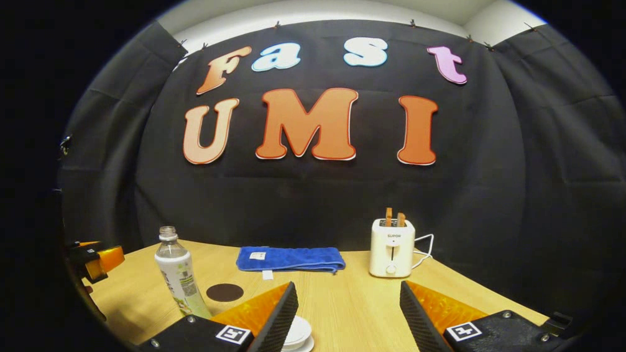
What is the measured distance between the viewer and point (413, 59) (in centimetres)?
72.7

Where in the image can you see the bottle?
(178,277)

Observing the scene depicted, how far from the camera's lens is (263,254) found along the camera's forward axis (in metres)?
0.587

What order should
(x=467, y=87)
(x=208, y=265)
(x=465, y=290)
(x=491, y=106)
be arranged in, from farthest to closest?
(x=467, y=87) > (x=491, y=106) > (x=208, y=265) > (x=465, y=290)

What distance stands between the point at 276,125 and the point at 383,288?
69.9cm

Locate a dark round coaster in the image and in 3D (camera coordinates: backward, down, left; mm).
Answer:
(224,292), at (-354, 295, 223)

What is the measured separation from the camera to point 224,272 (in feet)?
1.536

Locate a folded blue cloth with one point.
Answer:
[290,259]

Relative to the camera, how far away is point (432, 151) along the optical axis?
706 mm

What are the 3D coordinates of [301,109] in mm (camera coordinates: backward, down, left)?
(-720, -288, 50)

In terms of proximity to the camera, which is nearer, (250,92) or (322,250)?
(322,250)

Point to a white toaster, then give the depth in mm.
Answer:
(391, 249), 464 mm

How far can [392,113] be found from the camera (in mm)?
719

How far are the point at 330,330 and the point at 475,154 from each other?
0.919 metres

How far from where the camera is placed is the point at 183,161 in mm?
753

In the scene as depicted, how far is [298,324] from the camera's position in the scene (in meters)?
0.200

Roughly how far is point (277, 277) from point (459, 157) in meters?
0.875

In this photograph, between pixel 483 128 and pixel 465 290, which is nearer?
pixel 465 290

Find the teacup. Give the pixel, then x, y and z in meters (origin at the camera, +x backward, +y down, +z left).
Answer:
(296,336), at (-0.179, 0.236, 0.034)

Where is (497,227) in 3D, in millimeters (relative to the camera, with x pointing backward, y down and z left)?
(-513, 213, -736)

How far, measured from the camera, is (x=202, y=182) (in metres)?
0.740

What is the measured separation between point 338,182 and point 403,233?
32.6 centimetres

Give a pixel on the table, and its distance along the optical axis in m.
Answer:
[349, 317], 0.275 m
